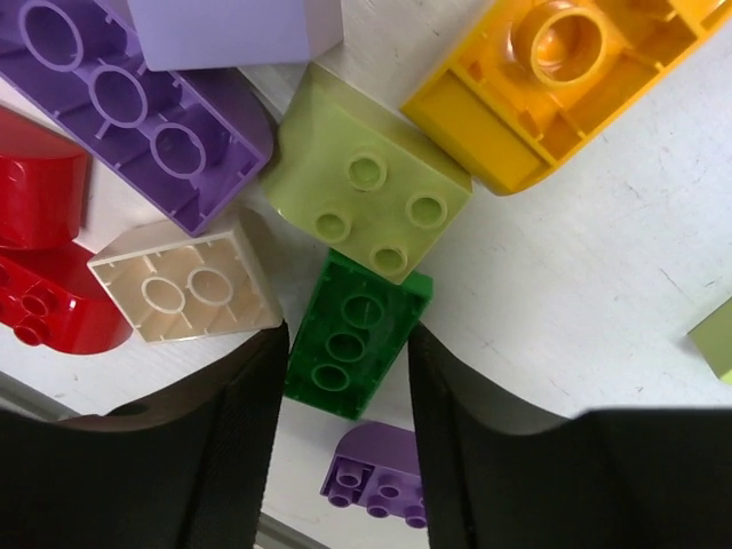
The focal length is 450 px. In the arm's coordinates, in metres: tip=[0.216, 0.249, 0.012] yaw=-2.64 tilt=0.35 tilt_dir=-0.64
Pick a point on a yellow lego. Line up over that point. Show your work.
Yellow lego: at (544, 73)
Going straight down, the gripper lands at: (347, 331)
Error right in the picture ≈ 0.043 m
Error up in the picture ≈ 0.083 m
Picture right, in the arm's axes = (cos(yaw), sin(yaw)) = (cos(-2.64), sin(-2.64)) = (-0.877, -0.481)
Picture up, in the arm's axes = (-sin(yaw), cos(yaw)) = (0.481, -0.877)
Move = error right · picture right + error up · picture up = 0.043 · (-0.877, -0.481) + 0.083 · (0.481, -0.877) = (0.002, -0.093) m
New position = tip + move = (0.216, 0.249) + (0.002, -0.093) = (0.218, 0.156) m
Length of the move = √(0.002² + (-0.093)²) = 0.093 m
Lined up before moving (within 0.02 m)? 0.093 ≥ 0.02, so no
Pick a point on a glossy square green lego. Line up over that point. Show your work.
Glossy square green lego: at (357, 177)
Going straight down, the gripper lands at: (347, 331)
Error right in the picture ≈ 0.006 m
Error up in the picture ≈ 0.059 m
Picture right, in the arm's axes = (cos(yaw), sin(yaw)) = (cos(-2.64), sin(-2.64)) = (-0.877, -0.481)
Picture up, in the arm's axes = (-sin(yaw), cos(yaw)) = (0.481, -0.877)
Move = error right · picture right + error up · picture up = 0.006 · (-0.877, -0.481) + 0.059 · (0.481, -0.877) = (0.023, -0.055) m
New position = tip + move = (0.216, 0.249) + (0.023, -0.055) = (0.239, 0.194) m
Length of the move = √(0.023² + (-0.055)²) = 0.060 m
Lined up before moving (within 0.02 m)? 0.060 ≥ 0.02, so no
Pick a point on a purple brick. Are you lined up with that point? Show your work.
Purple brick: at (374, 468)
Going straight down, the gripper lands at: (347, 331)
Error right in the picture ≈ 0.012 m
Error up in the picture ≈ -0.053 m
Picture right, in the arm's axes = (cos(yaw), sin(yaw)) = (cos(-2.64), sin(-2.64)) = (-0.877, -0.481)
Picture up, in the arm's axes = (-sin(yaw), cos(yaw)) = (0.481, -0.877)
Move = error right · picture right + error up · picture up = 0.012 · (-0.877, -0.481) + (-0.053) · (0.481, -0.877) = (-0.036, 0.041) m
New position = tip + move = (0.216, 0.249) + (-0.036, 0.041) = (0.180, 0.290) m
Length of the move = √((-0.036)² + 0.041²) = 0.055 m
Lined up (within 0.02 m)? 0.055 ≥ 0.02, so no
